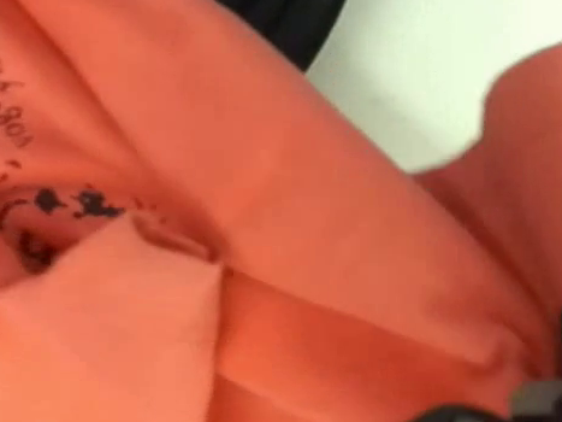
Tell me if the cloth located at (252, 136) is beyond 10 centimetres from the camera. Write 1 for yes and 0 for no. If something is missing from the image, reply 'absent'.
Answer:
1
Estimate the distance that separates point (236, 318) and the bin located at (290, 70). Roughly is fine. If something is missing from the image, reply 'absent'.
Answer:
absent
